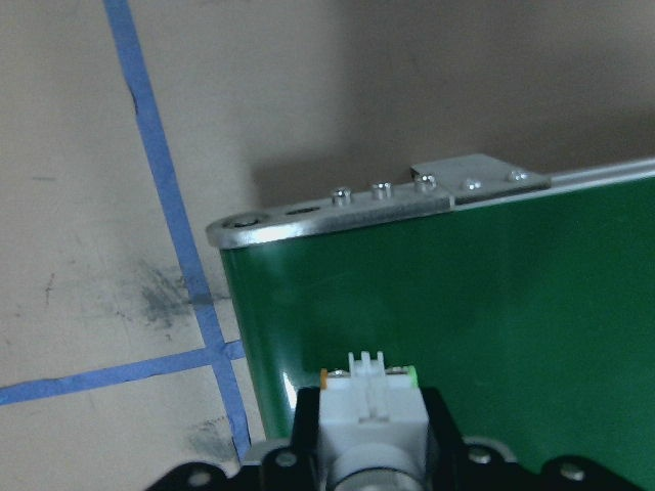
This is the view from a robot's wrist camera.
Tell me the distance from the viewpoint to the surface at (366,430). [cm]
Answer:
It's roughly 12.9 cm from the lens.
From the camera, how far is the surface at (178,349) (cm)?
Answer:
Somewhere near 24.3 cm.
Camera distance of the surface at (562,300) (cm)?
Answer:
About 16.7 cm from the camera.
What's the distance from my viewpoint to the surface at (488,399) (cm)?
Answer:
17.7 cm, roughly.
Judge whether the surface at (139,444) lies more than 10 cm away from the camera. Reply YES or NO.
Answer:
YES
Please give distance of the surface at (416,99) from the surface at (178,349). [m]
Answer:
0.170 m
